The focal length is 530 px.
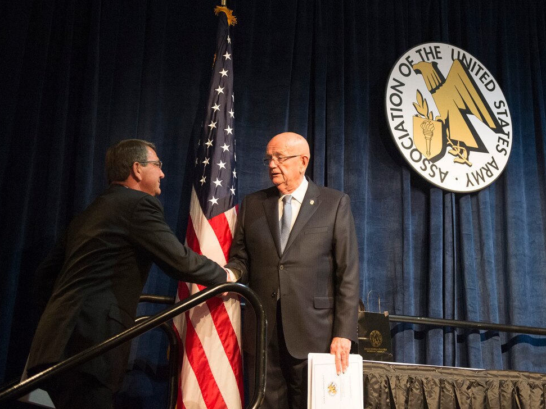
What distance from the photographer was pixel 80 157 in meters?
2.94

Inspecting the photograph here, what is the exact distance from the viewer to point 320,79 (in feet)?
11.5

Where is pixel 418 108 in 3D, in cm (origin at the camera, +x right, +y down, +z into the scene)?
(98, -65, 359)

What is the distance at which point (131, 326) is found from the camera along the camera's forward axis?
6.71 feet

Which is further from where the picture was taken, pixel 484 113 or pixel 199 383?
pixel 484 113

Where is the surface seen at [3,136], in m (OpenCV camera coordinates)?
(-1.47, -0.37, 2.85)

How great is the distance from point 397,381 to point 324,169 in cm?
141

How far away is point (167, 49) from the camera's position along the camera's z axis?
3.36 m

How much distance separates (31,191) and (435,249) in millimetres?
2509

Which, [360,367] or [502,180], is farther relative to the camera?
[502,180]

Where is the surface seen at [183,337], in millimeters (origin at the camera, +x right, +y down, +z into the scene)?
(-445, 658, 2593)

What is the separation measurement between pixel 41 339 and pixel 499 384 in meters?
2.13

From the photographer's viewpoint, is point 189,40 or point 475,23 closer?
point 189,40

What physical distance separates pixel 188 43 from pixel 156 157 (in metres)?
1.26

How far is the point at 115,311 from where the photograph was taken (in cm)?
194

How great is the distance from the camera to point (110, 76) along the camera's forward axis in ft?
10.3

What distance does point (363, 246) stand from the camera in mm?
3360

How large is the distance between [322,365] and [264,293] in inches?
17.3

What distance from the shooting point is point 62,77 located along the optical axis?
9.90 feet

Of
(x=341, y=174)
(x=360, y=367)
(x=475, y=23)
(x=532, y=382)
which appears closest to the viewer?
(x=360, y=367)

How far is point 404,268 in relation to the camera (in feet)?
11.2

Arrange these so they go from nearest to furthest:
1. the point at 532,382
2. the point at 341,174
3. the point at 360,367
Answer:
the point at 360,367 < the point at 532,382 < the point at 341,174

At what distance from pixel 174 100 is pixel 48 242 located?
1.15 m
